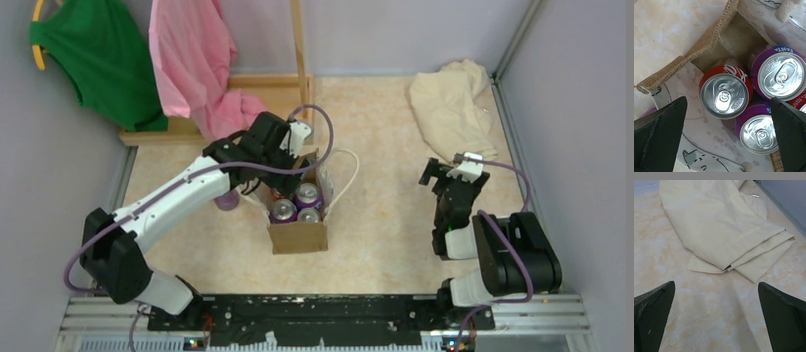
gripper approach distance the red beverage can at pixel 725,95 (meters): 0.02
